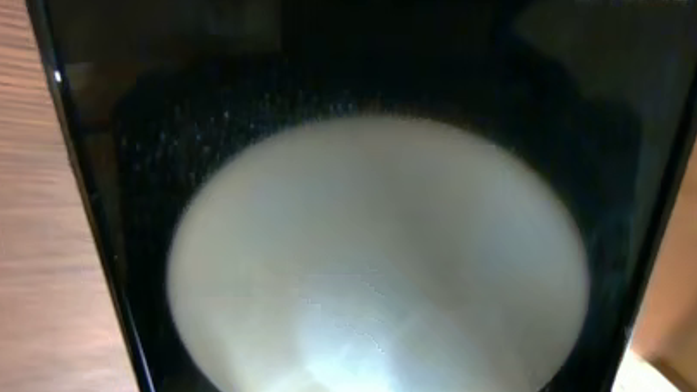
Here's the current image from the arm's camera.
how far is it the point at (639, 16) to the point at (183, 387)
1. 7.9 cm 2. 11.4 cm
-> 1.
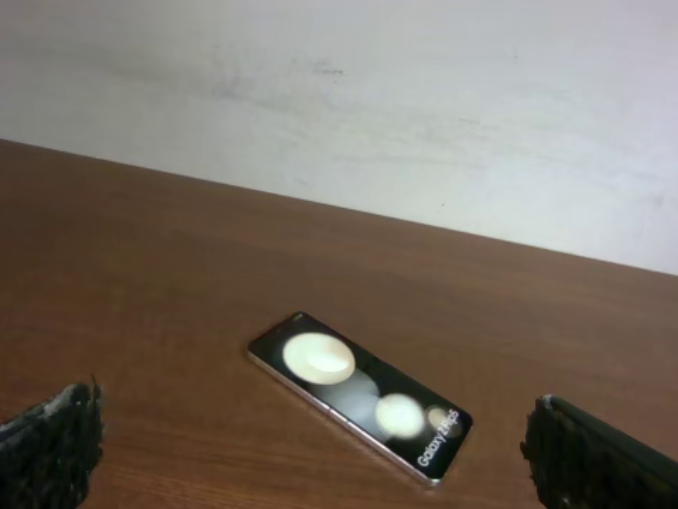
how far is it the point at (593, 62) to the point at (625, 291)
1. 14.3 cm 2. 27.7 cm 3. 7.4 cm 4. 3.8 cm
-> 2.
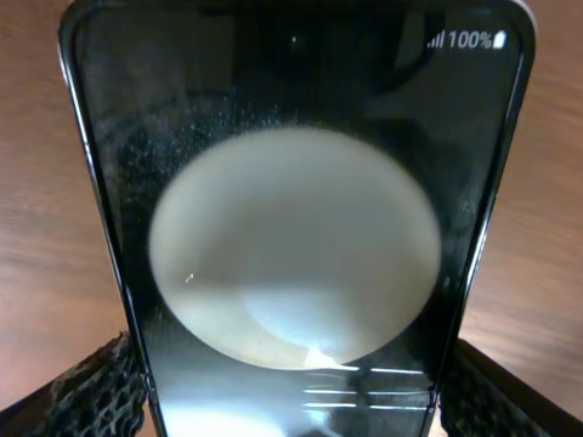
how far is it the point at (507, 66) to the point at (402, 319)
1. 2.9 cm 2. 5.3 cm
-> 2.
